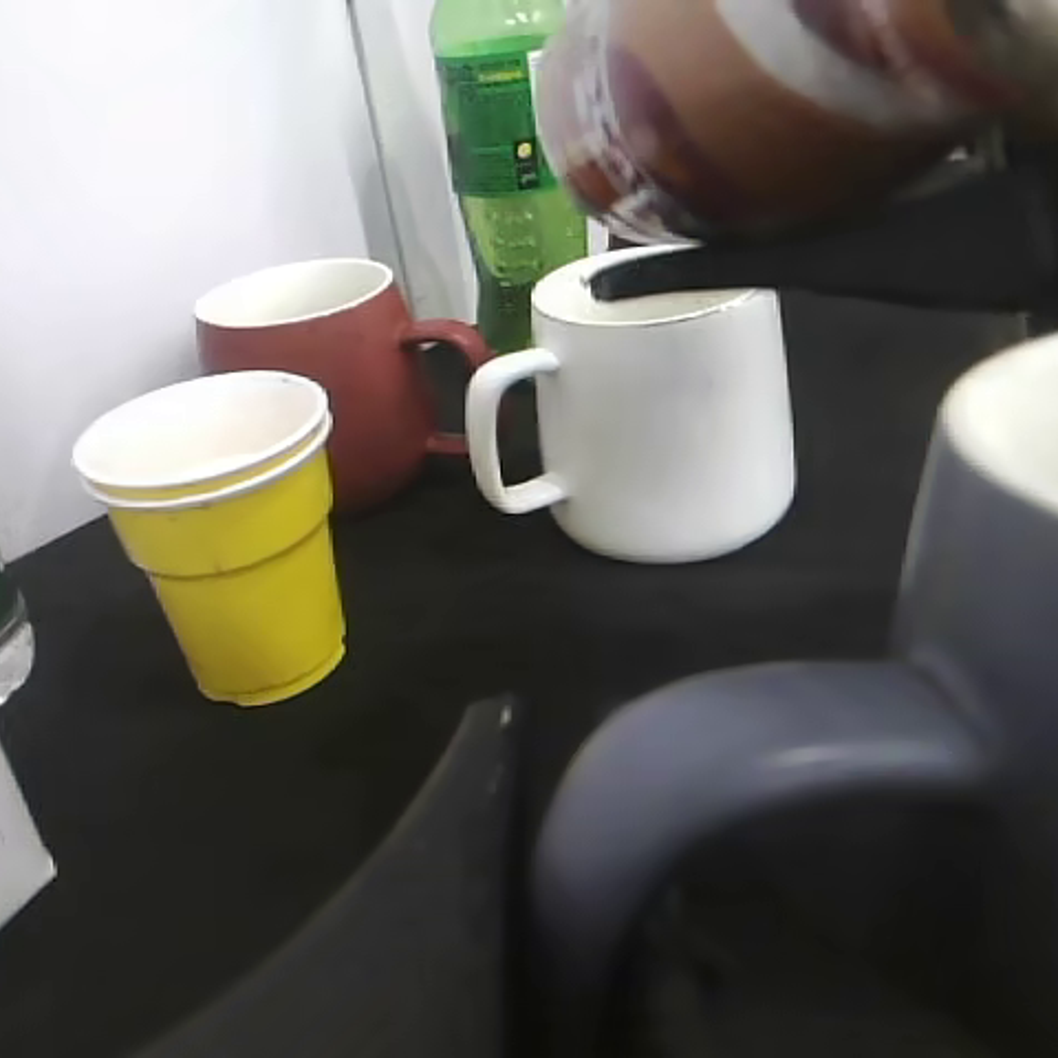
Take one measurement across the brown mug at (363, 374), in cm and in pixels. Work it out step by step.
Physical span ≈ 10.6 cm
Edge pixels: (264, 269), (436, 452)
Span in the image = sqrt((436 - 264)^2 + (452 - 269)^2) = 251 px
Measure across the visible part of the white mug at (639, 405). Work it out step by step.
Physical span ≈ 10.7 cm
Edge pixels: (468, 405), (787, 405)
Span in the image = 787 - 468 = 319 px
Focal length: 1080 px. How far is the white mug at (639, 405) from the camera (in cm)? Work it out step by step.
Distance from the camera = focal length * physical span / span in the image = 1080 * 10.7 / 319 = 36.2 cm
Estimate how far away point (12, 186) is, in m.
0.409
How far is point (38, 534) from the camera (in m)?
0.435
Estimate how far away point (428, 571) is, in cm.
37.3
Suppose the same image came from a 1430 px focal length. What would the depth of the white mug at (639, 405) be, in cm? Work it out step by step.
Distance from the camera = focal length * physical span / span in the image = 1430 * 10.7 / 319 = 48.0 cm
